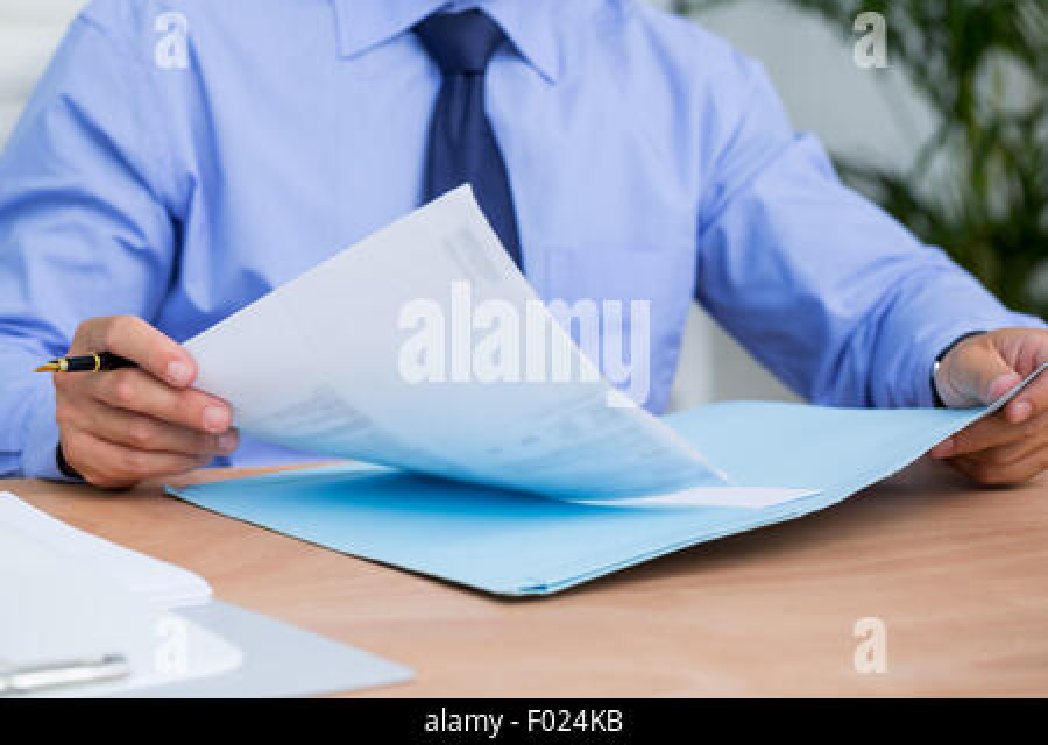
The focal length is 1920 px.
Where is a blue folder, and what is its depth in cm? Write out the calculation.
Pixel: (588, 529)
Endpoints: (175, 494), (1042, 369)
Apparent span = sqrt((1042 - 175)^2 + (494 - 369)^2) = 876 px
Physical span: about 42.9 cm
Depth = focal length * physical span / apparent span = 1920 * 42.9 / 876 = 94.0 cm
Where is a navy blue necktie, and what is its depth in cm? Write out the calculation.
Pixel: (466, 119)
Endpoints: (450, 15), (518, 264)
Apparent span = sqrt((518 - 450)^2 + (264 - 15)^2) = 258 px
Physical span: about 19.0 cm
Depth = focal length * physical span / apparent span = 1920 * 19.0 / 258 = 141.4 cm
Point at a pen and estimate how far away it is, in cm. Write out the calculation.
Pixel: (87, 364)
Endpoints: (33, 371), (131, 362)
Apparent span = sqrt((131 - 33)^2 + (371 - 362)^2) = 98 px
Physical span: about 5.0 cm
Depth = focal length * physical span / apparent span = 1920 * 5.0 / 98 = 98.0 cm
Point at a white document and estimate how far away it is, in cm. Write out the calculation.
Pixel: (457, 410)
Endpoints: (229, 317), (727, 480)
Apparent span = sqrt((727 - 229)^2 + (480 - 317)^2) = 524 px
Physical span: about 23.6 cm
Depth = focal length * physical span / apparent span = 1920 * 23.6 / 524 = 86.5 cm
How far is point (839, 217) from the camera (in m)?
1.511
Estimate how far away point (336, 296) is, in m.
0.840
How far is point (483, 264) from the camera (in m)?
0.795
